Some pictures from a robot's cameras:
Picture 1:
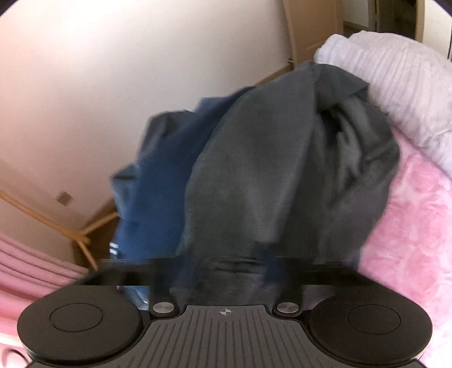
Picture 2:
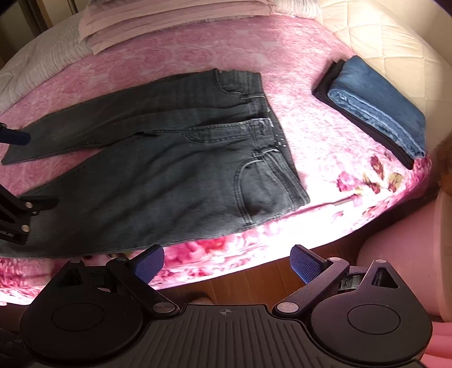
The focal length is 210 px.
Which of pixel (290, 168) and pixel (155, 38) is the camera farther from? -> pixel (155, 38)
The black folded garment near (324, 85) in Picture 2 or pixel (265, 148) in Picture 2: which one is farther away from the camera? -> black folded garment near (324, 85) in Picture 2
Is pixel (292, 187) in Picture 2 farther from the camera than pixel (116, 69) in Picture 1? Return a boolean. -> false
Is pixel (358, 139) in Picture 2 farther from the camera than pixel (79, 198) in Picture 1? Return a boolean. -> false
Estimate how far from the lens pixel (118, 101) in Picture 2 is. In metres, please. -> 0.448
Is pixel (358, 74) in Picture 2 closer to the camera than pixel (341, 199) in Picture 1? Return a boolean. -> false
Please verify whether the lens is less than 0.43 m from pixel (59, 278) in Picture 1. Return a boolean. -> false
